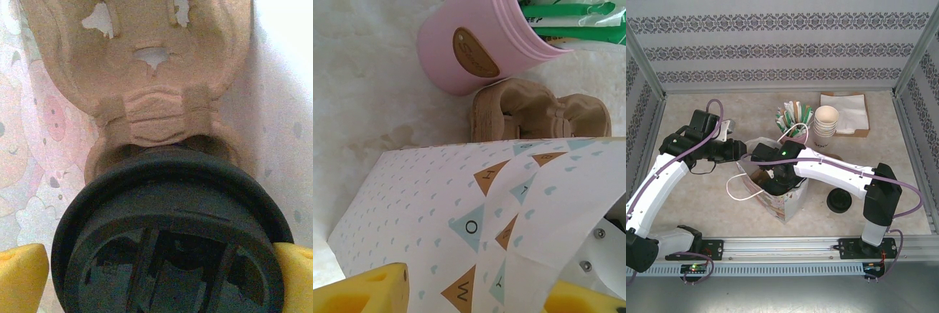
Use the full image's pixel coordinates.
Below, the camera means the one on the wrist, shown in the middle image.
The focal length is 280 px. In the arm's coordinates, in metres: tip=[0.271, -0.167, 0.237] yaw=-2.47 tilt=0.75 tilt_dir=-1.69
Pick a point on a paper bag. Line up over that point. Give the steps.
Paper bag: at (421, 215)
Going straight down, the gripper lands at: (444, 272)
Gap right in the image: about 0.014 m, after correcting for the viewing angle (in raw pixels, the point is left of the landing spot)
Gap up in the image: about 0.016 m
Image right, in the arm's axes = (cos(yaw), sin(yaw)) = (cos(-2.47), sin(-2.47)) = (-0.783, -0.622)
Image up, in the arm's axes = (-sin(yaw), cos(yaw)) = (0.622, -0.783)
Move = gap right * image right + gap up * image up = 0.014 * (-0.783, -0.622) + 0.016 * (0.622, -0.783) = (-0.001, -0.021) m
Goal = tip + move = (0.271, -0.167) + (-0.001, -0.021) = (0.270, -0.188) m
Distance to move = sqrt((-0.001)^2 + (-0.021)^2) = 0.021 m
Already lined up (within 0.02 m)? 0.021 >= 0.02, so no
